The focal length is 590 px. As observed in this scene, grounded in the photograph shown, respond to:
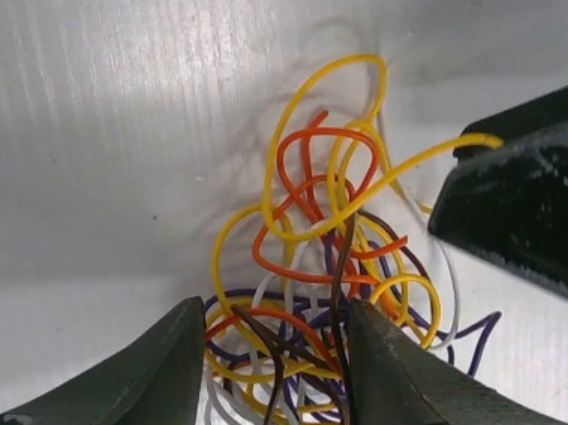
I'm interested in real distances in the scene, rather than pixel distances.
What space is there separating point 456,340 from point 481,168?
0.405 feet

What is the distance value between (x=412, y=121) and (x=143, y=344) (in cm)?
10.2

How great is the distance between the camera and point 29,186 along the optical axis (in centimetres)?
13.9

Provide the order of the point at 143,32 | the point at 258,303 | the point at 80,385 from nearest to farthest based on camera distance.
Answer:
the point at 80,385 < the point at 143,32 < the point at 258,303

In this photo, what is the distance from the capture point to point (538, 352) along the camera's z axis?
8.52 inches

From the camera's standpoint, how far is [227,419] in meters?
0.165

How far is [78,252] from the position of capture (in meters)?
0.147

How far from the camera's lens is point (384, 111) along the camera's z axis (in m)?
0.166

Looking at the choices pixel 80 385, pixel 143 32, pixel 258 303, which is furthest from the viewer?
pixel 258 303

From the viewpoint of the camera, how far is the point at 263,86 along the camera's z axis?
0.499ft

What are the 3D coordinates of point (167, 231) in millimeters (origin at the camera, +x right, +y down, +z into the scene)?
(-30, 5, 153)

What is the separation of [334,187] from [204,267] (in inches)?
1.63

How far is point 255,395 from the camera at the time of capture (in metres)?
0.165

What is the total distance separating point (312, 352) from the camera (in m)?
0.160

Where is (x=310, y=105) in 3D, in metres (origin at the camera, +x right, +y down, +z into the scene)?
(0.007, -0.028, 0.158)

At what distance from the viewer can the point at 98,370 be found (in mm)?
96

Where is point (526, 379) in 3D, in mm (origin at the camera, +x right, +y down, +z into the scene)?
(92, 63, 218)

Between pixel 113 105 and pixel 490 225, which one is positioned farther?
pixel 113 105

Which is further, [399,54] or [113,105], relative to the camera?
[399,54]

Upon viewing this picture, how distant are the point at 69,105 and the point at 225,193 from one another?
0.044 m

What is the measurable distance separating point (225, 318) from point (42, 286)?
47 millimetres

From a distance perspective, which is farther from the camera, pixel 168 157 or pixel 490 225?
pixel 168 157

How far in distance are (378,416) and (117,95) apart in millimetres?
93
